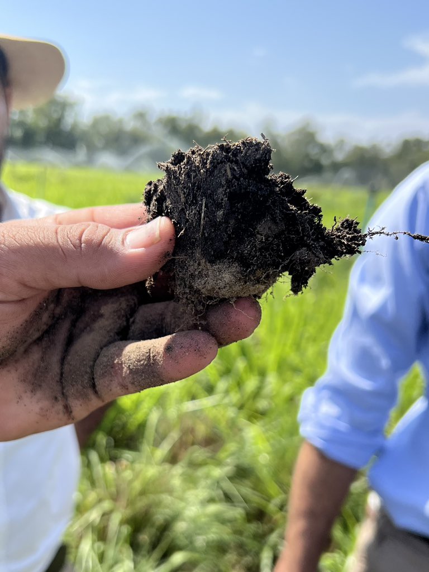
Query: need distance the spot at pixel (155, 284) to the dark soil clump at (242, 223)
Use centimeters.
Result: 5.0
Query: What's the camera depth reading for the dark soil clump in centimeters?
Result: 17.0
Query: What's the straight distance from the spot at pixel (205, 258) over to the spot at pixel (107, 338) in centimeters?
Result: 5.5
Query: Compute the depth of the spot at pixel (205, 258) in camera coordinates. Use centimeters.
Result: 17.3
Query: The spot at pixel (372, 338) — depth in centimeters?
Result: 25.0
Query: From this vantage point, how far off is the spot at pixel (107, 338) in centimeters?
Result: 19.6
